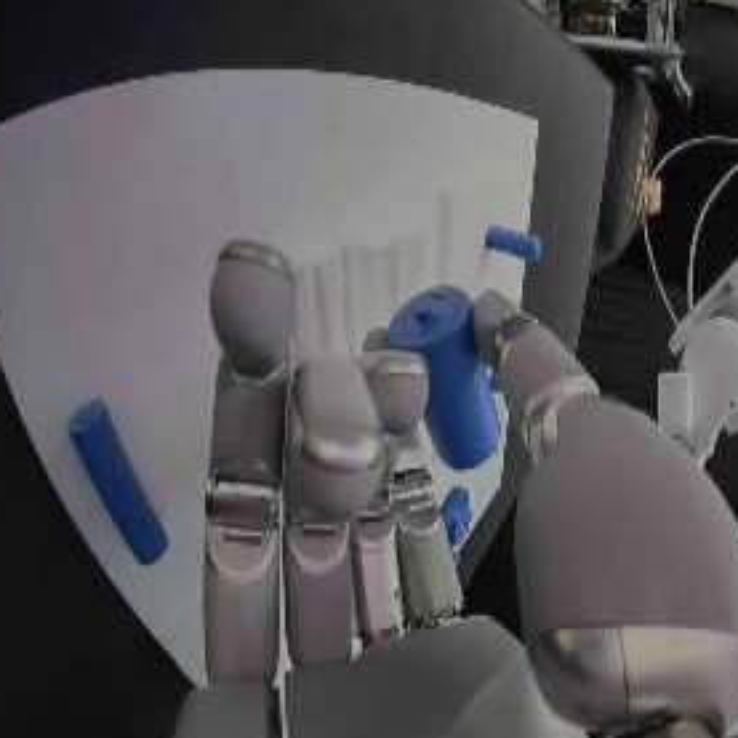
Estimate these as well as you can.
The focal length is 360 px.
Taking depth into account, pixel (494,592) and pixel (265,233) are 36 inches apart.
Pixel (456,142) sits 9 inches from the camera.
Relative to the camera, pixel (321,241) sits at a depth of 7 inches.
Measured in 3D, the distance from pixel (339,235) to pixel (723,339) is 13 inches.
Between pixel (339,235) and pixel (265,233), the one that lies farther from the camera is pixel (339,235).
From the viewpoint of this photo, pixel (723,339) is 8 inches away.
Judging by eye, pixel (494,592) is 32 inches from the camera.
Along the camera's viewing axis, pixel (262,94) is 5 inches out.
